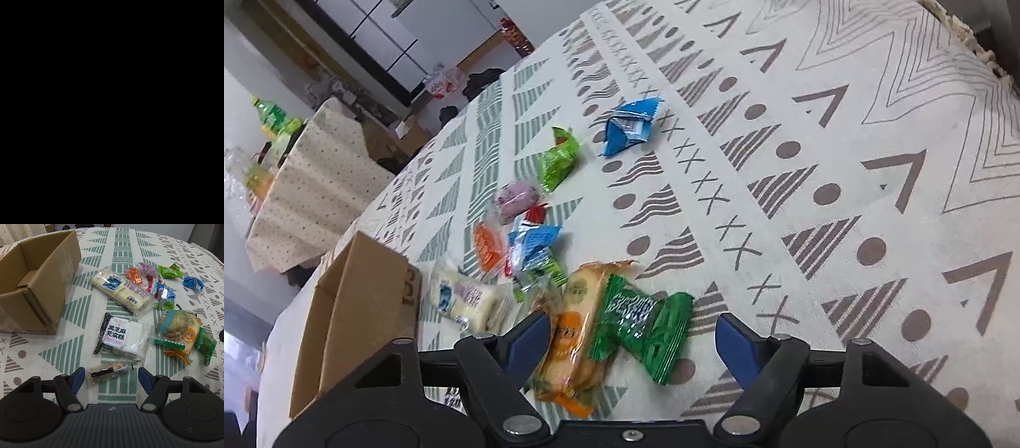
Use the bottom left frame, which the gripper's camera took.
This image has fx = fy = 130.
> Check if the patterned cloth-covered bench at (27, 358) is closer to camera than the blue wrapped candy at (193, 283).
yes
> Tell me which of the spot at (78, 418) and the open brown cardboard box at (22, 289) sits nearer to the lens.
spot at (78, 418)
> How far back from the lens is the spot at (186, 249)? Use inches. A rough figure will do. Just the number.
15
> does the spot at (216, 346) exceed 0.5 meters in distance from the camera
no
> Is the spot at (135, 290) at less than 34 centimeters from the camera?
yes
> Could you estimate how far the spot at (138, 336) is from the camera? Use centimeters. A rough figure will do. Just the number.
18
